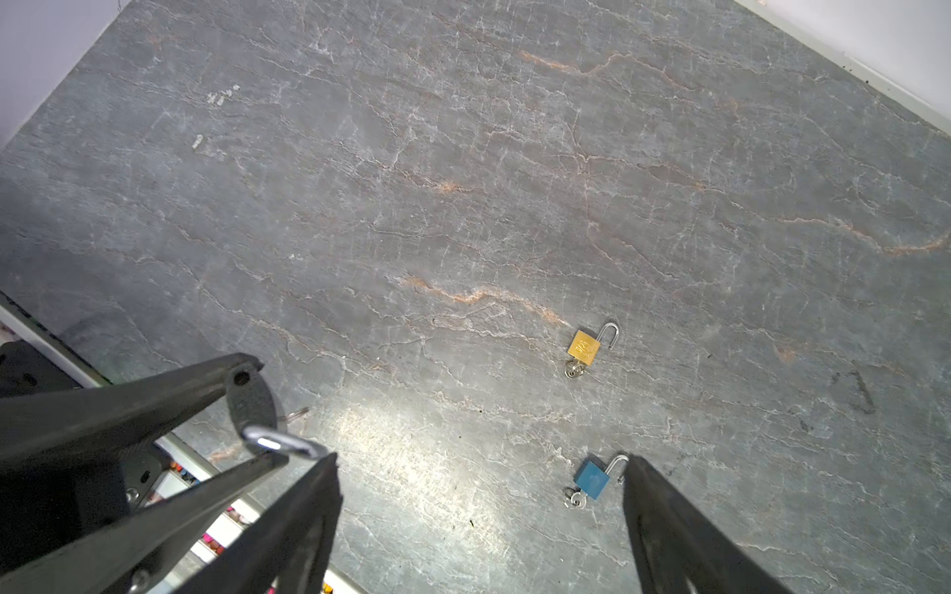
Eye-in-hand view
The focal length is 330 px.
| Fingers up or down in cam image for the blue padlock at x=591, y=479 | down |
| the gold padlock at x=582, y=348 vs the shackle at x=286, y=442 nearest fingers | the shackle |
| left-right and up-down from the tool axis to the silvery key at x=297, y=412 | left: 17.6 centimetres, down: 16.3 centimetres |
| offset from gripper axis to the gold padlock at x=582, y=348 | right: 10.3 centimetres, down: 10.9 centimetres |
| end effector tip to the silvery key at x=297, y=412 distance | 29.9 centimetres |
